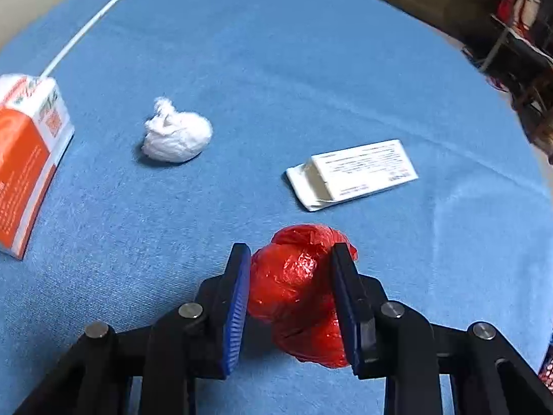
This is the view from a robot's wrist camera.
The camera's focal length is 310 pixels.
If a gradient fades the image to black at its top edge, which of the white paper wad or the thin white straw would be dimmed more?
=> the thin white straw
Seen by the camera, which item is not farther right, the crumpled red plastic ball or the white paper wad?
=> the white paper wad
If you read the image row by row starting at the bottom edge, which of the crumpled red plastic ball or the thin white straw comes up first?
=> the crumpled red plastic ball
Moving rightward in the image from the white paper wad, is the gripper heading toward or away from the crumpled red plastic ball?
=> toward
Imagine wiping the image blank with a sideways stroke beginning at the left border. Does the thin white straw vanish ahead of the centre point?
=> yes
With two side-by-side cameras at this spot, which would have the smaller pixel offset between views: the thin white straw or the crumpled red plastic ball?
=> the thin white straw
